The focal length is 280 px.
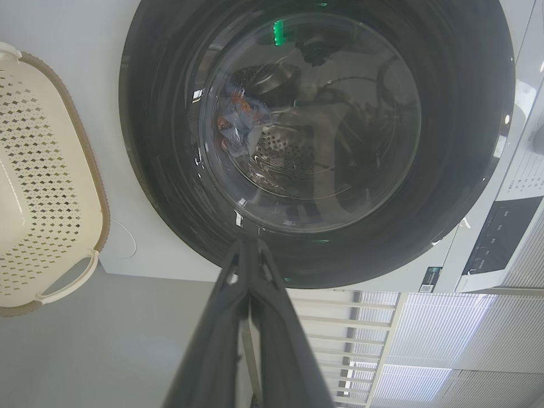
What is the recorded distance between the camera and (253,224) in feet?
1.410

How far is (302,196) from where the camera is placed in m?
0.423

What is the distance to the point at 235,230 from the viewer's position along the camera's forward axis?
424mm

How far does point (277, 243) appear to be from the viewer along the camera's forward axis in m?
0.431
